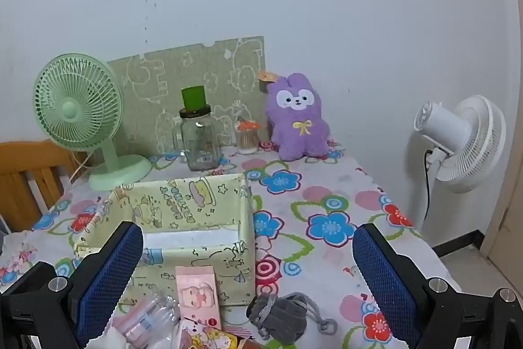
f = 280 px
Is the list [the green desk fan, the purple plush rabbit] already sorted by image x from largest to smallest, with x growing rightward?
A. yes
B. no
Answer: B.
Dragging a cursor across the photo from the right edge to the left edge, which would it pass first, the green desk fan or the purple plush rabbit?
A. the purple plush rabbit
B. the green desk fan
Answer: A.
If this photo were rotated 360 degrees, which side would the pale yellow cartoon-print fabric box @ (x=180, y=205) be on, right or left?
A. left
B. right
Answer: A.
